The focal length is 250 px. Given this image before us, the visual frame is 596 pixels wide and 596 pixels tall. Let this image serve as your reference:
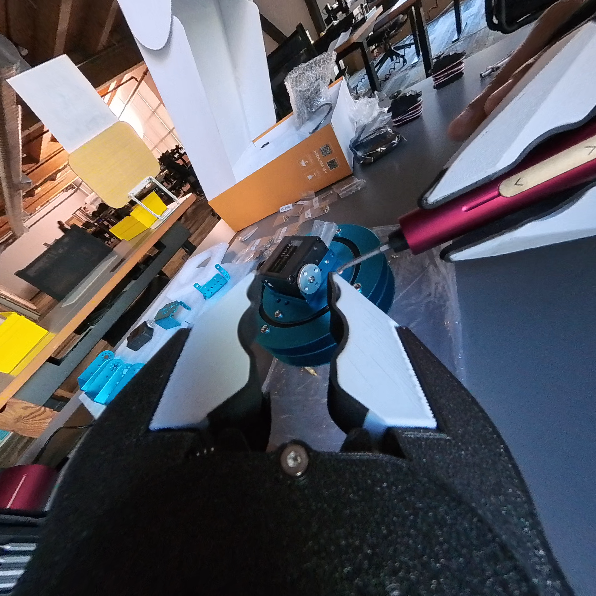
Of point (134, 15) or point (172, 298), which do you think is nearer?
point (134, 15)

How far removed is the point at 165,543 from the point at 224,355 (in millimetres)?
45

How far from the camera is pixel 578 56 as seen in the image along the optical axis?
7.8 centimetres

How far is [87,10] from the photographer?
4.742 meters

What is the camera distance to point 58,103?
2.879 feet

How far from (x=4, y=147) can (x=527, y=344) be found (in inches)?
274.17

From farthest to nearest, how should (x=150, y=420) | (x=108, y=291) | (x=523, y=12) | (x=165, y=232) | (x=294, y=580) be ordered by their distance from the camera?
1. (x=523, y=12)
2. (x=165, y=232)
3. (x=108, y=291)
4. (x=150, y=420)
5. (x=294, y=580)

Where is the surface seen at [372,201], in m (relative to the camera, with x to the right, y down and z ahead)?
(0.103, -0.133, 0.345)

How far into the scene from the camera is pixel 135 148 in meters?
1.118

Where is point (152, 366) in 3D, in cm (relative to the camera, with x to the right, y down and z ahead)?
(-4.5, 2.1, 7.7)

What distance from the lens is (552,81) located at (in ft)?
0.265

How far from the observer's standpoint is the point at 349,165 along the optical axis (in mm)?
423

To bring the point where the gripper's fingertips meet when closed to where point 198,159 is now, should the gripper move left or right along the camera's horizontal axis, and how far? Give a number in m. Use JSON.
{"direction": "left", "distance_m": 0.181}

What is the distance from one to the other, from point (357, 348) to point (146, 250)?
4.132 feet

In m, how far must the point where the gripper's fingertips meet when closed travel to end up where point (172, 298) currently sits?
0.424

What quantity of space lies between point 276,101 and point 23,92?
5.801 ft

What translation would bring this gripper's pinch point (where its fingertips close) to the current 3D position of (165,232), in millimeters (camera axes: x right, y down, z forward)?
(-639, -305, 1057)

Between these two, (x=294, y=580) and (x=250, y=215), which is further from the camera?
(x=250, y=215)

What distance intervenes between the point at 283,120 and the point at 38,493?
84.4cm

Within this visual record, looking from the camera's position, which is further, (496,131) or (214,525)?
(496,131)

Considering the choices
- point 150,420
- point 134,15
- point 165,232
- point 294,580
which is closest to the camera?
point 294,580

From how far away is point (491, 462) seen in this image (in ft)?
0.180

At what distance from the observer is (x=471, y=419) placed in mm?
63

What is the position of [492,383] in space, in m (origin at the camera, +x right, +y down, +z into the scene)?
(0.118, 0.052, 0.152)

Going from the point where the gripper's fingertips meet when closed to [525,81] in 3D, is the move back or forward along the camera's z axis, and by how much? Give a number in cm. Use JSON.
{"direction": "back", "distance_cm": 6.6}

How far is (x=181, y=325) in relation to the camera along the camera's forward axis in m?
0.419

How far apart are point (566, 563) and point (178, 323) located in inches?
17.61
